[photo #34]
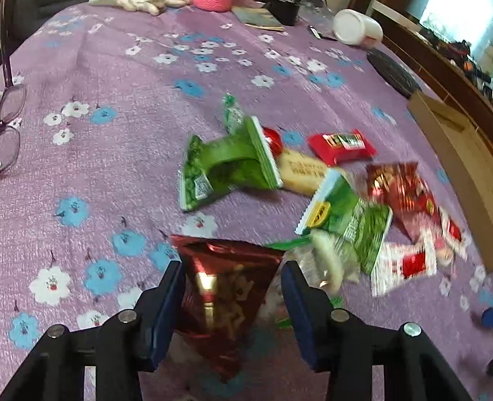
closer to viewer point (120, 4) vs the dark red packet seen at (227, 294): the dark red packet seen at (227, 294)
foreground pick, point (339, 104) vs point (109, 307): point (109, 307)
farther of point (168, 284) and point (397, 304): point (397, 304)
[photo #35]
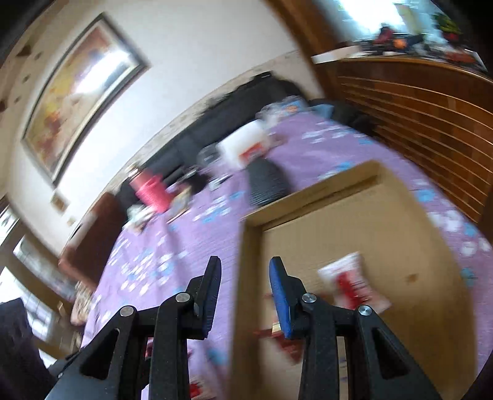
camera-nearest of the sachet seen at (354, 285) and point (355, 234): the sachet seen at (354, 285)
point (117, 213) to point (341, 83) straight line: 215 centimetres
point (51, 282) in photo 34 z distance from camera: 10 centimetres
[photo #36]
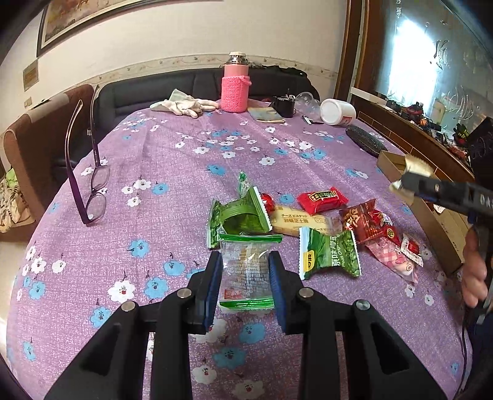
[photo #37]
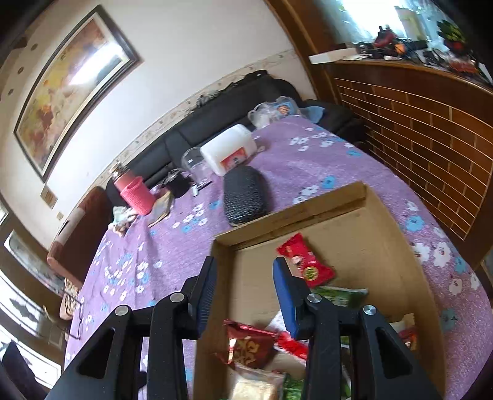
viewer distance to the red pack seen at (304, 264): 18 centimetres
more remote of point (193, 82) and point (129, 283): point (193, 82)
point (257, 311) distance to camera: 19 centimetres
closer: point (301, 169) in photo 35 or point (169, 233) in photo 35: point (301, 169) in photo 35
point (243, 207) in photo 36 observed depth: 17 centimetres
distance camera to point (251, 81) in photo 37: 117 centimetres
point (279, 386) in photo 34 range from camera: 11 centimetres
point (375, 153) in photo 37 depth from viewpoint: 84 centimetres
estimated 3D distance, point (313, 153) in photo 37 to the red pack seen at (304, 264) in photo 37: 22 centimetres
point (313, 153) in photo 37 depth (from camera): 32 centimetres
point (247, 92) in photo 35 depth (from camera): 122 centimetres
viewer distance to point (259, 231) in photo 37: 24 centimetres
